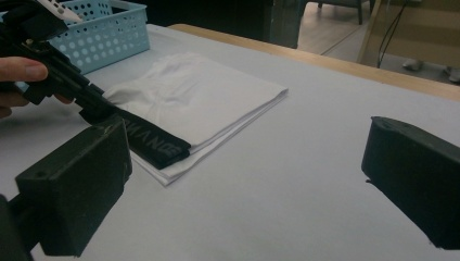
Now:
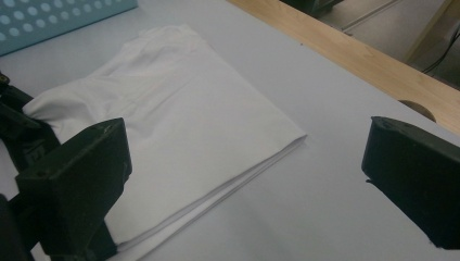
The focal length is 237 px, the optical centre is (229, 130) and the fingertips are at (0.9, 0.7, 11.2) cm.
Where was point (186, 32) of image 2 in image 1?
[191, 54]
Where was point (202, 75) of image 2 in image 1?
[211, 73]
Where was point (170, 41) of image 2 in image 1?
[184, 59]
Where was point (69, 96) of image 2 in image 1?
[130, 87]
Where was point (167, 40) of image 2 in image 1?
[182, 59]
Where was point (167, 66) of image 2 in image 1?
[187, 70]
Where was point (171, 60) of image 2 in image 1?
[188, 68]
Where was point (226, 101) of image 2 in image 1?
[231, 82]
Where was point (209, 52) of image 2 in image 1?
[212, 62]
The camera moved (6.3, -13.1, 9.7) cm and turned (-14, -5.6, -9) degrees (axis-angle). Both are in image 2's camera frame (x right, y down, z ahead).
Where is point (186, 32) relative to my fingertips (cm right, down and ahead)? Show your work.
In image 1: (191, 54)
Lens distortion: small
With the camera's turn undone = (191, 54) rotated by (14, 5.6, 9) degrees = (230, -20)
Parallax in y = -20 - 32 = -52 px
Pixels from centre = -20 - 130 = -150 px
Depth = (focal length * move down - pixels from centre * move ahead) / parallax = (237 * (-13.1) - (-150) * 9.7) / (-52) = (-3104.7 - (-1455)) / (-52) = -1649.7 / (-52) = 31.7 cm
Right of the camera = (x - centre x) * depth / focal length = (186 - 229) * 31.7 / 237 = -5.8 cm
Down from the camera = (y - centre y) * depth / focal length = (32 - 130) * 31.7 / 237 = -13.1 cm
Offset = (right, down, depth) - fingertips = (-5.8, -13.1, 31.7) - (0.9, 0.7, 11.2) = (-6.7, -13.8, 20.5) cm
If I closed now, would that point be between the fingertips? no
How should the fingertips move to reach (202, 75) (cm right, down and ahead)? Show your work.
In image 1: (211, 73)
Lens distortion: small
With the camera's turn undone = (211, 73) rotated by (14, 5.6, 9) degrees = (248, 6)
Parallax in y = 6 - 75 = -69 px
Pixels from centre = 6 - 130 = -124 px
Depth = (focal length * move down - pixels from centre * move ahead) / parallax = (237 * (-13.1) - (-124) * 9.7) / (-69) = (-3104.7 - (-1202.8)) / (-69) = -1901.9 / (-69) = 27.6 cm
Right of the camera = (x - centre x) * depth / focal length = (202 - 229) * 27.6 / 237 = -3.1 cm
Down from the camera = (y - centre y) * depth / focal length = (75 - 130) * 27.6 / 237 = -6.4 cm
Offset = (right, down, depth) - fingertips = (-3.1, -6.4, 27.6) - (0.9, 0.7, 11.2) = (-4.0, -7.1, 16.4) cm
If I closed now, would that point be between the fingertips? no
